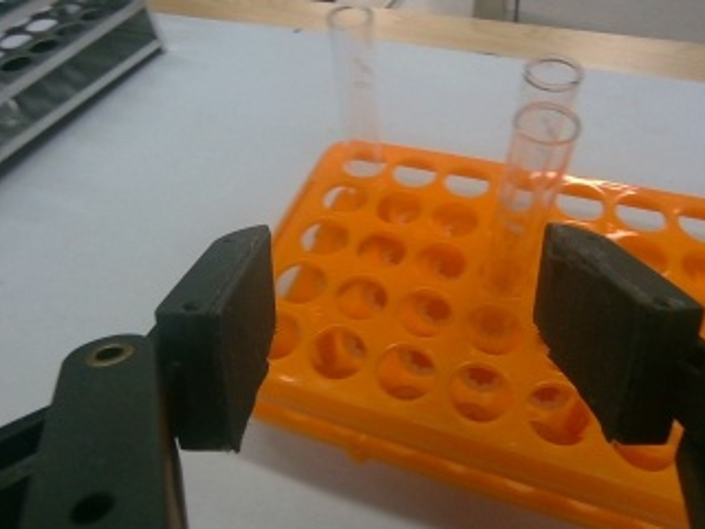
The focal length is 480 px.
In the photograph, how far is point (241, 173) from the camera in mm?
287

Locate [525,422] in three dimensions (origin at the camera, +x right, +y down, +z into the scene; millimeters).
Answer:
(49, 44, 132)

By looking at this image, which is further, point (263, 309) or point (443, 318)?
point (443, 318)

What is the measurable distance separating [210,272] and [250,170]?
213 mm

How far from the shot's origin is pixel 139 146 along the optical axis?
31.0 cm

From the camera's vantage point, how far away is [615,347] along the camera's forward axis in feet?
0.25

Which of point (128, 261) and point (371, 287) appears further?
point (128, 261)

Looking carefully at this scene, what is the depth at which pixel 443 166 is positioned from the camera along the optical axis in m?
0.20

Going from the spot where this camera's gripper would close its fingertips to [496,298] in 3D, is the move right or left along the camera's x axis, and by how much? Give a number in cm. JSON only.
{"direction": "right", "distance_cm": 3.5}

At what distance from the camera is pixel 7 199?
286mm

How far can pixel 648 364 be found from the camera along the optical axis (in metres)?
0.07

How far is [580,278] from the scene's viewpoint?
3.41 inches

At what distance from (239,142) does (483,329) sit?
0.702 ft

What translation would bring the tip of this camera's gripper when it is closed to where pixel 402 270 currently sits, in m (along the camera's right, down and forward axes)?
(0.004, -0.005, 0.057)

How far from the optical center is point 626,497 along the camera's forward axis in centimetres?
12.1

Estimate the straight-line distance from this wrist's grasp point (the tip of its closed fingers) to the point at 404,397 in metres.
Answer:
0.04

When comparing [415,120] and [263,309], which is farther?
[415,120]

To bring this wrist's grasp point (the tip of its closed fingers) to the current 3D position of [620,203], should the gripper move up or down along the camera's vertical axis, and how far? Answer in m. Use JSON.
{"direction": "up", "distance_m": 0.030}

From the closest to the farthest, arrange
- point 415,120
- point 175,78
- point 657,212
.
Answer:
1. point 657,212
2. point 415,120
3. point 175,78

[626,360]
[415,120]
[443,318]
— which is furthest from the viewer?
[415,120]

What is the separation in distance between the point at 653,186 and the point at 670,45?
212mm

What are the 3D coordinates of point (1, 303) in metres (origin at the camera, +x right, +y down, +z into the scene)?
(-0.170, 0.019, 0.238)

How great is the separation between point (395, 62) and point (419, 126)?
8.2 centimetres

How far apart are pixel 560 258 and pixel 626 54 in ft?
1.24

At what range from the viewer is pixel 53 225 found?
0.27 meters

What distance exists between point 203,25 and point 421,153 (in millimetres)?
304

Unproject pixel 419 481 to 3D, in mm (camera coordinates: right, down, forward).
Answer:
(24, 78, 170)
